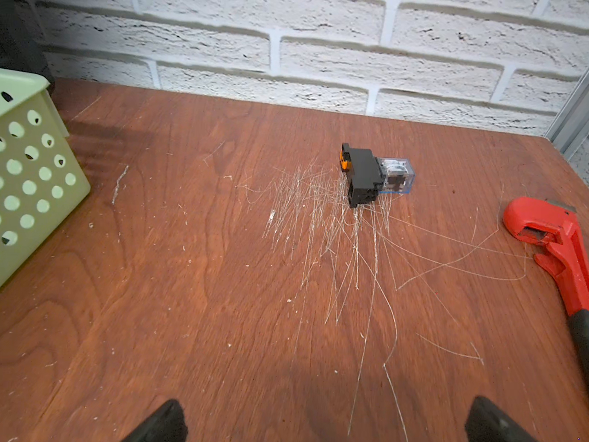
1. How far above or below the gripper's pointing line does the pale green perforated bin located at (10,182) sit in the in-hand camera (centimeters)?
4.2 cm up
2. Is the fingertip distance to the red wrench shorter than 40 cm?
Yes
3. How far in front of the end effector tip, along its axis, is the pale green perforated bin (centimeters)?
About 12.7 cm
